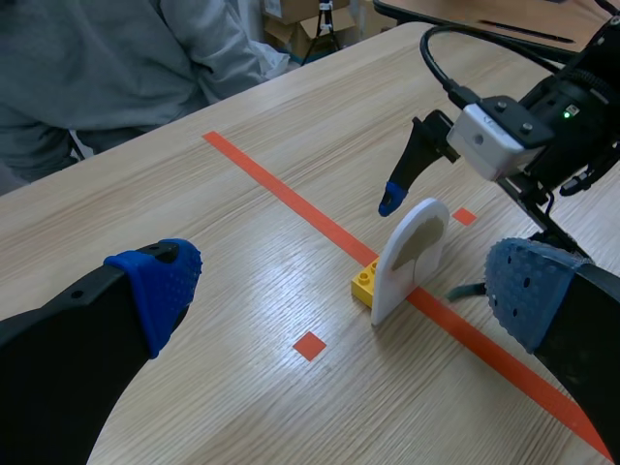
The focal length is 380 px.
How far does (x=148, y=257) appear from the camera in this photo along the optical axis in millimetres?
91

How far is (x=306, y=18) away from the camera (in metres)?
1.971

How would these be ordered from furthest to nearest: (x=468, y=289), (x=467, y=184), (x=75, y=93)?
(x=75, y=93) → (x=467, y=184) → (x=468, y=289)

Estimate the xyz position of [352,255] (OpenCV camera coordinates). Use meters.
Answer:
(0.038, 0.014, 0.371)

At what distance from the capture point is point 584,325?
0.081 m

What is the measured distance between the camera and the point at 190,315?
1.091 feet

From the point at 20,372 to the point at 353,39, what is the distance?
7.447ft

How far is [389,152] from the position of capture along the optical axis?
47.9 cm

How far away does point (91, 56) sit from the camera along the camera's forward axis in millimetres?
607

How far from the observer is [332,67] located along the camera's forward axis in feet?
2.096

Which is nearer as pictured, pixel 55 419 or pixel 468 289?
pixel 55 419

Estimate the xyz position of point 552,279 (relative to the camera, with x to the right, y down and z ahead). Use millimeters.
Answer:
(55, 9, 87)

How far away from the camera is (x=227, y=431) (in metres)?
0.269

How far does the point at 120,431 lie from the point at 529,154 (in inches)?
12.66

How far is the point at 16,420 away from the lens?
0.209ft

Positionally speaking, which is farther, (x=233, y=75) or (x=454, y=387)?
(x=233, y=75)

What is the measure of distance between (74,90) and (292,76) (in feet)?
1.179

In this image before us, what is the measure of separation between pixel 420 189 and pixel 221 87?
505 mm

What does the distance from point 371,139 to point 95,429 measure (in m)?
0.469

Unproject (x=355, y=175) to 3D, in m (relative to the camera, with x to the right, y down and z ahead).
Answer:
(0.049, -0.077, 0.451)

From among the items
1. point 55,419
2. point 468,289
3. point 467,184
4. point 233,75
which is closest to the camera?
point 55,419

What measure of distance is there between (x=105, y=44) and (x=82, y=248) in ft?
1.319

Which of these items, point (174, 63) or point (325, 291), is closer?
point (325, 291)
